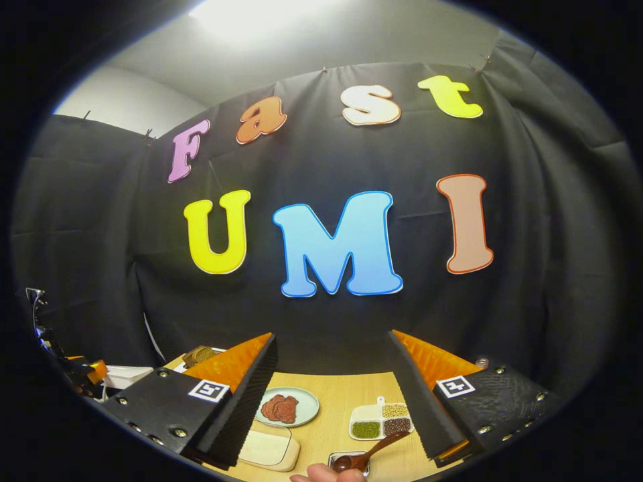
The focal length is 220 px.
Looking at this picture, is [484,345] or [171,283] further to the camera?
[171,283]

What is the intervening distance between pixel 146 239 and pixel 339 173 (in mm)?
885

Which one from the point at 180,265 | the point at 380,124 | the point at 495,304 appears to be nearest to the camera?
the point at 495,304

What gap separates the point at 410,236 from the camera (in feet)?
1.674

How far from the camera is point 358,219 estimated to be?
54.3 centimetres

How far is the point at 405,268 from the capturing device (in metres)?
0.511

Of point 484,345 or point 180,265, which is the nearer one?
point 484,345

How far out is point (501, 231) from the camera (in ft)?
1.445

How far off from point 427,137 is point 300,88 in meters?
0.529

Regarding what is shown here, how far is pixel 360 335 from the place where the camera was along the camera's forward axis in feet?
1.780

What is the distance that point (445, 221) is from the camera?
19.13 inches

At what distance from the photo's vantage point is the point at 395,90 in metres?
0.537

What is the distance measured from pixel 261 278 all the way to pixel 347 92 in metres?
0.770

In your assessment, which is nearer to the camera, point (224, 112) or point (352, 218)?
point (352, 218)

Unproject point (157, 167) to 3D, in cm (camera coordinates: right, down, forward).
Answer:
(-80.0, -41.0, 76.4)

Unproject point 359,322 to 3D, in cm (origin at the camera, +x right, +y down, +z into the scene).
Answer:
(10.2, 25.1, 54.3)

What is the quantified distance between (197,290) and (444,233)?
32.23 inches

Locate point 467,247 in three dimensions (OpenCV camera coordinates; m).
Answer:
(0.375, 0.016, 0.466)

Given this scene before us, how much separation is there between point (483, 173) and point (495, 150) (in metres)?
0.122

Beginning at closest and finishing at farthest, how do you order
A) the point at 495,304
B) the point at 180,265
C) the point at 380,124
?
1. the point at 495,304
2. the point at 380,124
3. the point at 180,265

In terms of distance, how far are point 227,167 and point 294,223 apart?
1.168 feet

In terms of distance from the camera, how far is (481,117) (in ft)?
1.465

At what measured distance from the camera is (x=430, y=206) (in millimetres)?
498
